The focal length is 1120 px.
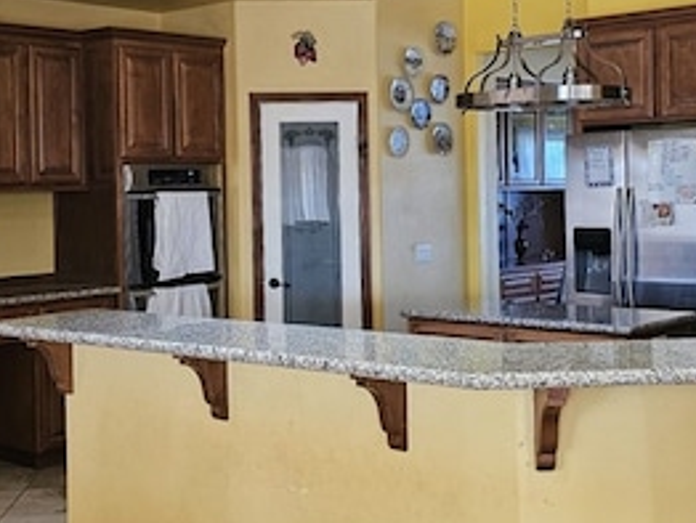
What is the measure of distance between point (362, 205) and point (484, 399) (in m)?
4.00

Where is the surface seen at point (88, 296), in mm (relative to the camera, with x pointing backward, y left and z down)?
(-5998, 1382, 178)

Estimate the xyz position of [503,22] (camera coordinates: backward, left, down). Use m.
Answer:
(-7.18, -1.02, -1.56)

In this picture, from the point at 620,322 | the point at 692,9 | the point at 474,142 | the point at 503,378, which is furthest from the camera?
the point at 474,142

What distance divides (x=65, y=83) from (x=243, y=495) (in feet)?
11.2

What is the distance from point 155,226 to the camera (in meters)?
6.17

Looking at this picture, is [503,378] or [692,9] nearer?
[503,378]

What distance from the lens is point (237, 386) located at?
3284mm

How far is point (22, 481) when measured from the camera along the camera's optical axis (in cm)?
582

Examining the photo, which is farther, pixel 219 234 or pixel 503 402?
pixel 219 234

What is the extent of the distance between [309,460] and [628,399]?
0.92 meters

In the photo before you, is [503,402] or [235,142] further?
[235,142]

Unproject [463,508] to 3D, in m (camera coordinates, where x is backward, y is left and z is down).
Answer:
(-2.80, -0.29, 0.60)

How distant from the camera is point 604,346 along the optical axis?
2.85m

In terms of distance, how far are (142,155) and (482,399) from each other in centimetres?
378

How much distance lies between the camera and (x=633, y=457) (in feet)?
8.91

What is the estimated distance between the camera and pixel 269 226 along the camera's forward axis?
259 inches

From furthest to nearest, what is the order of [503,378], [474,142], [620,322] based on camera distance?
1. [474,142]
2. [620,322]
3. [503,378]

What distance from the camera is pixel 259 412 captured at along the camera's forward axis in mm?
3249

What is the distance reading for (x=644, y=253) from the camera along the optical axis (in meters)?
5.98

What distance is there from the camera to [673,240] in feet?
19.2

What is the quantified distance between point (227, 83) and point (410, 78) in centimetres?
117

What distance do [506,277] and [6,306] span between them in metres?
3.73
